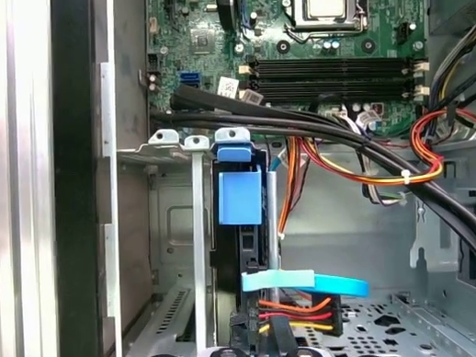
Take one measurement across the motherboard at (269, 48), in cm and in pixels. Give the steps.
Actual span ≈ 24.4 cm
Endpoints: (149, 48), (425, 48)
Span in pixels = 425 - 149 = 276 px
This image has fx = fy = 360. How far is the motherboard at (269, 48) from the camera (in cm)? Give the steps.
Distance from the camera = focal length * actual span / span in pixels = 360 * 24.4 / 276 = 31.8 cm
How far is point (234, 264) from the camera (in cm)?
18.6
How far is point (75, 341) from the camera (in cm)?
16.5
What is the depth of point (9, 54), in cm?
33.6
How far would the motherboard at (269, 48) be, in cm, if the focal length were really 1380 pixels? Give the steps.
Distance from the camera = focal length * actual span / span in pixels = 1380 * 24.4 / 276 = 122.0 cm
